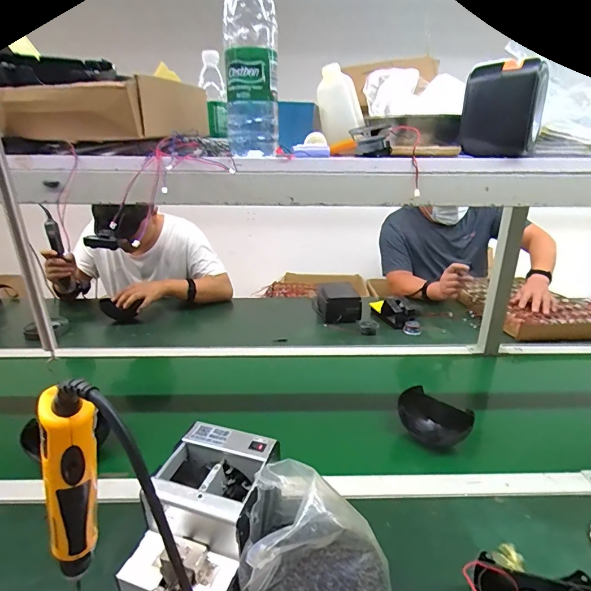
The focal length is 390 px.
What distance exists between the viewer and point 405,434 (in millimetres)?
783

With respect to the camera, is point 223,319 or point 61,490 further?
point 223,319

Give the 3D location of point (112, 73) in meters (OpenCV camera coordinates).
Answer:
(-0.228, -0.276, 0.481)

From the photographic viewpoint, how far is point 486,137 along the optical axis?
472 mm

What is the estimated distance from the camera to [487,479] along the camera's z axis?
2.065 feet

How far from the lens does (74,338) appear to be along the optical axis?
1.215m

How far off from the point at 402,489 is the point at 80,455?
0.515 m

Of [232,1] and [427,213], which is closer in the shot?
[232,1]

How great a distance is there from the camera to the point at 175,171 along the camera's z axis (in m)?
0.447

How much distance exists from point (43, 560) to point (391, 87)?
79.8 cm

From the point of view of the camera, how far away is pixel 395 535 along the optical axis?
0.544 meters

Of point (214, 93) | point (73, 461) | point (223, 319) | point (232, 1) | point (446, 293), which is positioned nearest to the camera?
point (73, 461)

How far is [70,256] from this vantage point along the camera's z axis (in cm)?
116.4

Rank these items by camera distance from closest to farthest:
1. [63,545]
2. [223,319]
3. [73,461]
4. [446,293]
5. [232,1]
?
[73,461] → [63,545] → [232,1] → [446,293] → [223,319]

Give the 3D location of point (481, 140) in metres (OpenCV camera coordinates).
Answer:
(0.230, -0.191, 0.477)

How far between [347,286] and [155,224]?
662 millimetres

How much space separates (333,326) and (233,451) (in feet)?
2.332

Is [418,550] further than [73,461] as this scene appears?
Yes

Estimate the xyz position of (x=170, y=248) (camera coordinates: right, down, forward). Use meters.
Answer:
(-0.424, -0.158, 1.309)

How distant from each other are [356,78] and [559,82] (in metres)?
0.294

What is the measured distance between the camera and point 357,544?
0.424 metres

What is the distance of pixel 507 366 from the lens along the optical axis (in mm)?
1021

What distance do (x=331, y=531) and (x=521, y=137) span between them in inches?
19.25
